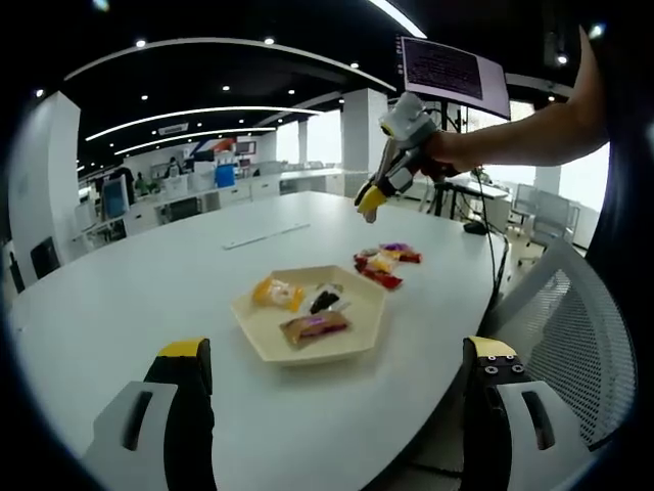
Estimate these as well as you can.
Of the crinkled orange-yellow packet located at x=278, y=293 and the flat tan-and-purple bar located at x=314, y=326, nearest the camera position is the flat tan-and-purple bar.
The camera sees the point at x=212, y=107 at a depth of 376.7 centimetres.
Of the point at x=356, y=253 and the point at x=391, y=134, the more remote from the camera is the point at x=356, y=253.
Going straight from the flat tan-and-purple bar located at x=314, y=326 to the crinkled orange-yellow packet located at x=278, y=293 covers 9.0 centimetres.
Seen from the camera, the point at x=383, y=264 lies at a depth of 42.9 centimetres.
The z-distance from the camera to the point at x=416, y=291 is 36.1 centimetres.
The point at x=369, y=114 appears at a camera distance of 399.0 centimetres.
